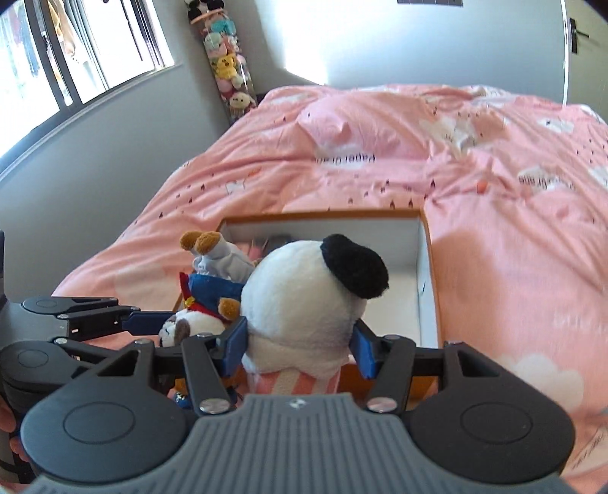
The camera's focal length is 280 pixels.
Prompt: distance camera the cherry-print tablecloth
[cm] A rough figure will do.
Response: Not in view

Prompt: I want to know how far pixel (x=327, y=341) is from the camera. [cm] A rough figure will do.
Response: 12 centimeters

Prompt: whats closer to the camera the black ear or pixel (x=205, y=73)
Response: The black ear

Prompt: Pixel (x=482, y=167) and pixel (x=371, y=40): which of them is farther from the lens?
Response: Pixel (x=371, y=40)

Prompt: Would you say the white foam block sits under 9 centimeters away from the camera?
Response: No white foam block in view

